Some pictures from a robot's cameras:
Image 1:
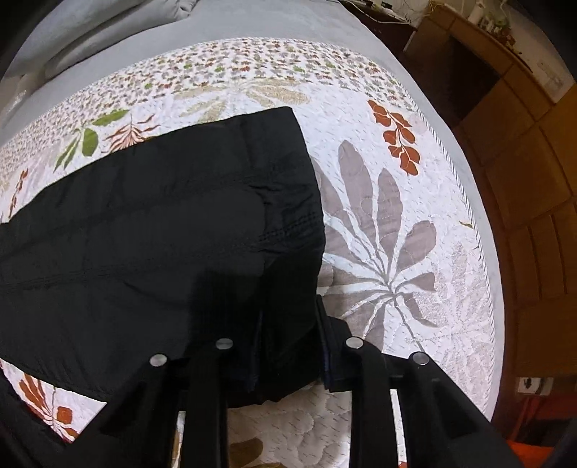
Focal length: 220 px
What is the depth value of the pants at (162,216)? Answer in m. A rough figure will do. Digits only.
0.13

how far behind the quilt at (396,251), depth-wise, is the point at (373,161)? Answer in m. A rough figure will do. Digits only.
0.02

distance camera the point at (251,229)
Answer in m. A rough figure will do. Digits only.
0.14

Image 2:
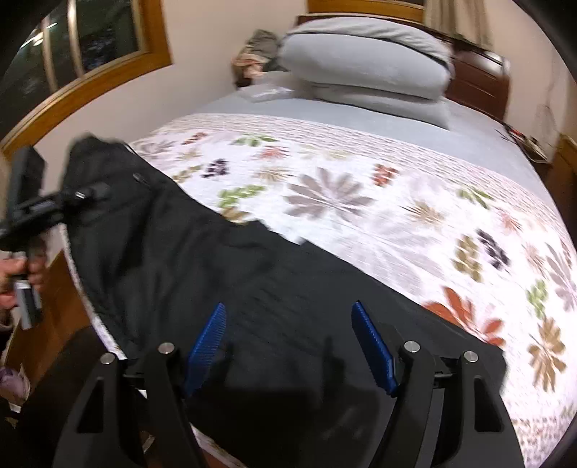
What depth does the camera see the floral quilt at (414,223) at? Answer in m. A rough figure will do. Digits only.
0.33

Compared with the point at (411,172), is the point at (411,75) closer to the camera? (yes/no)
No.

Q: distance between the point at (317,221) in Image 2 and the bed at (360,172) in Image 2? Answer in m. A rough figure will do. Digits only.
0.18

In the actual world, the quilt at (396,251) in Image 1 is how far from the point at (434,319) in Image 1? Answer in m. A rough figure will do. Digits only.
0.06

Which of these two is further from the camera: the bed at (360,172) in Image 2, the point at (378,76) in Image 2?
point at (378,76) in Image 2

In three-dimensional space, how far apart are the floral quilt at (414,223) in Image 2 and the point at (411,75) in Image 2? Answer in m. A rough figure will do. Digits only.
0.71

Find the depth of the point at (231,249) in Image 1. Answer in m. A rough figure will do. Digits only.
0.13

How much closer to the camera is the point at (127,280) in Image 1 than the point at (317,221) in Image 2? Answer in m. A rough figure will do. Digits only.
0.23

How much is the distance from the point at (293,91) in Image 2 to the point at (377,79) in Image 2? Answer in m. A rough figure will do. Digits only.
0.41

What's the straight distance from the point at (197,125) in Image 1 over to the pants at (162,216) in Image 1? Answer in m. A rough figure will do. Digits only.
0.09

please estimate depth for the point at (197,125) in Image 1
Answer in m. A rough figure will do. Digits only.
0.15

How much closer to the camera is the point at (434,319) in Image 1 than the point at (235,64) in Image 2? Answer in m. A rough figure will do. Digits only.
1.44

